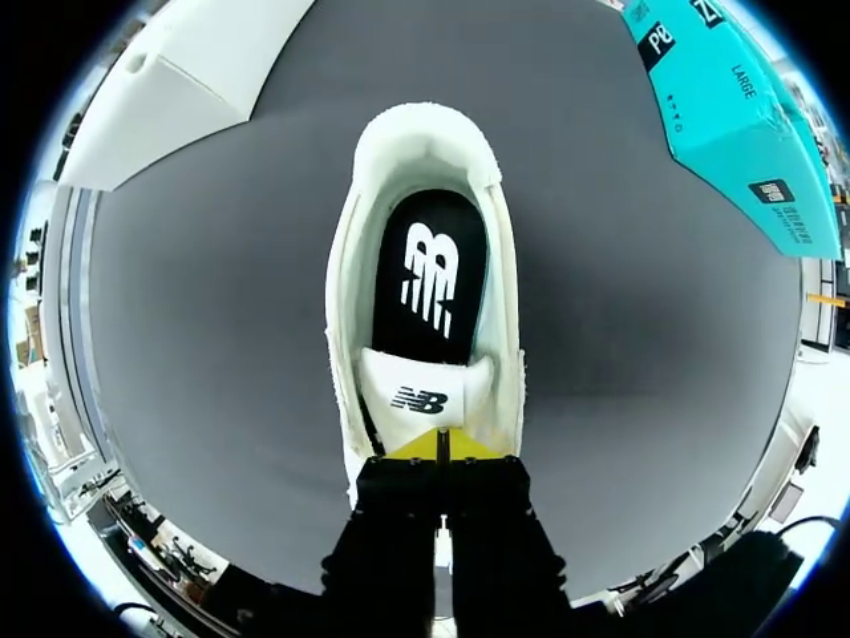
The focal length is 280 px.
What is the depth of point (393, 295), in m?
0.148
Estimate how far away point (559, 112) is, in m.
0.165
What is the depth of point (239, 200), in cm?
17.1
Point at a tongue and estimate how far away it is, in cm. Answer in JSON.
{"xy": [412, 398], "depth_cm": 10.6}
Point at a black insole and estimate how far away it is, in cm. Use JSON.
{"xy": [432, 259], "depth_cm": 14.1}
